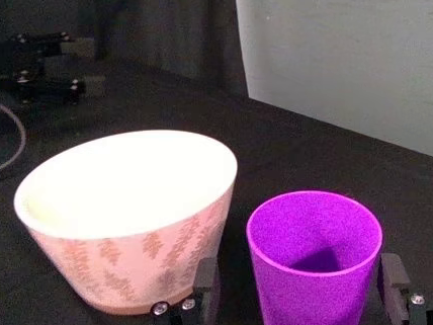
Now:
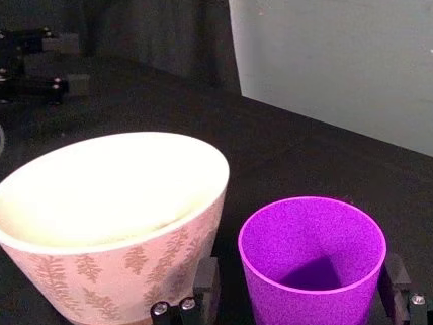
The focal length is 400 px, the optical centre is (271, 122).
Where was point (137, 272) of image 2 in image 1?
[152, 257]
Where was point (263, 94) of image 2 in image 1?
[269, 96]
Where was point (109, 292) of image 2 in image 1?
[128, 274]
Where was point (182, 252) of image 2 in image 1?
[194, 239]
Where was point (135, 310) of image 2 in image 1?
[150, 292]
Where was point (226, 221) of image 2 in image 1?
[234, 212]
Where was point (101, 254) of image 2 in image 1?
[121, 239]
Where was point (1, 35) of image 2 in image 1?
[23, 40]
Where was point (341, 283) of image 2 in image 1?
[340, 267]
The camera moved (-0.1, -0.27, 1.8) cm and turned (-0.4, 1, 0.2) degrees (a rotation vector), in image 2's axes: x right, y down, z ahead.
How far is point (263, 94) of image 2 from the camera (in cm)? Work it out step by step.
Match in image 1: (269, 96)
Lens distortion: small
Corrected for the turn = (269, 96) rotated by (0.4, -1, -0.2) degrees = (262, 93)
Parallax in x = 262 - 263 = -1 px, too small to triangulate
Depth by eye ≈ 99.4 cm
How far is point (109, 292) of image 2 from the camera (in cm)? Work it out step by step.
Match in image 1: (128, 274)
Lens distortion: small
Corrected for the turn = (128, 274) rotated by (0.4, -1, -0.2) degrees = (121, 272)
Parallax in y = 272 - 292 = -20 px
Pixels from centre = 272 - 122 = 150 px
Depth = (focal length · move down - pixels from centre · move ahead) / parallax = (400 · (-0.27) - 150 · 1.8) / (-20) = (-108 - 270) / (-20) = -378 / (-20) = 18.9 cm
